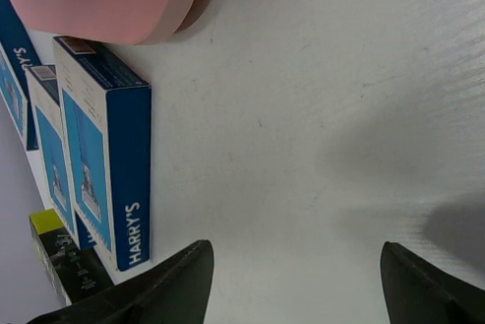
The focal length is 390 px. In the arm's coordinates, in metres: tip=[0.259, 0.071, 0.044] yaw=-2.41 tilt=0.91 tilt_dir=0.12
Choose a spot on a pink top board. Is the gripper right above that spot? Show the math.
Pink top board: pixel (107, 0)
Where the gripper would land: (356, 211)
Offset right in the picture ≈ -0.174 m
Offset up in the picture ≈ 0.093 m
Picture right, in the arm's axes = (cos(yaw), sin(yaw)) = (cos(-2.41), sin(-2.41)) = (-0.744, -0.668)
Picture up, in the arm's axes = (-sin(yaw), cos(yaw)) = (0.668, -0.744)
Move = offset right × picture right + offset up × picture up = -0.174 × (-0.744, -0.668) + 0.093 × (0.668, -0.744) = (0.192, 0.047) m
New position = tip + move = (0.259, 0.071) + (0.192, 0.047) = (0.451, 0.118) m
Length of the move = √(0.192² + 0.047²) = 0.198 m
Lined up (within 0.02 m)? 0.198 ≥ 0.02, so no
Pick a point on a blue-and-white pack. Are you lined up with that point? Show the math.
Blue-and-white pack: pixel (105, 97)
Where the gripper would land: (356, 211)
Offset right in the picture ≈ -0.196 m
Offset up in the picture ≈ 0.032 m
Picture right, in the arm's axes = (cos(yaw), sin(yaw)) = (cos(-2.41), sin(-2.41)) = (-0.744, -0.668)
Picture up, in the arm's axes = (-sin(yaw), cos(yaw)) = (0.668, -0.744)
Move = offset right × picture right + offset up × picture up = -0.196 × (-0.744, -0.668) + 0.032 × (0.668, -0.744) = (0.167, 0.107) m
New position = tip + move = (0.259, 0.071) + (0.167, 0.107) = (0.426, 0.178) m
Length of the move = √(0.167² + 0.107²) = 0.198 m
Lined up (within 0.02 m)? 0.198 ≥ 0.02, so no
